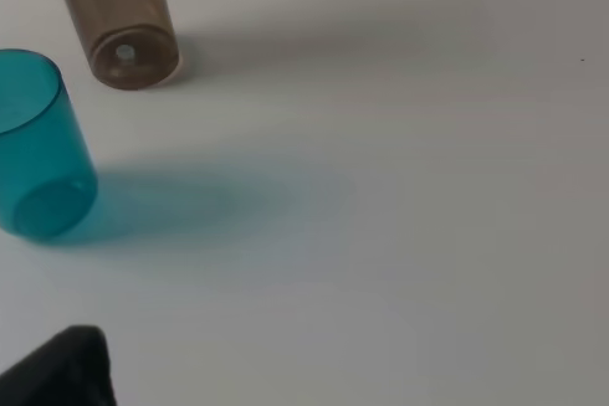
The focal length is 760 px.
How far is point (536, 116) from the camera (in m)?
0.518
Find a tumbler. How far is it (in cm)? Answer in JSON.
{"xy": [27, 145], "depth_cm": 38.8}
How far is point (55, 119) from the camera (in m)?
0.394
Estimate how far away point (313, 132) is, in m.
0.501
